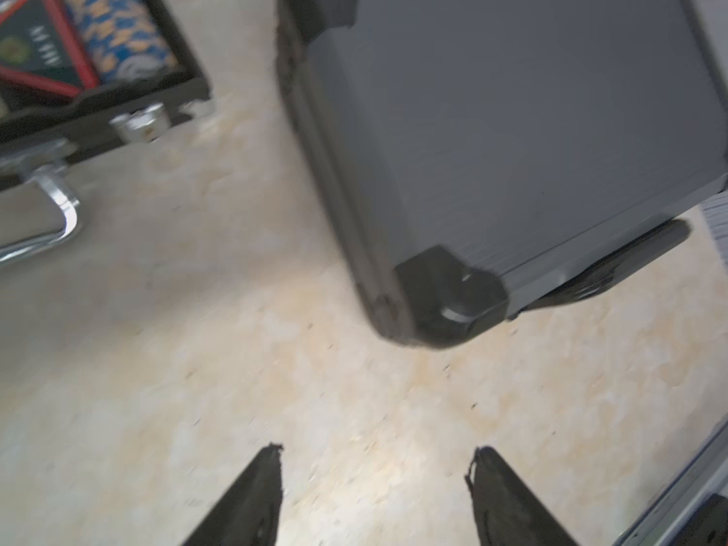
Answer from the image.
[INFO] the large black case at pixel (521, 114) approach-axis distance ahead of gripper: 13.7 cm
[INFO] the large black case at pixel (521, 114) up/down from approach axis (gripper frame): Up 7.4 cm
[INFO] the large black case at pixel (521, 114) side relative to gripper (left/right): Right
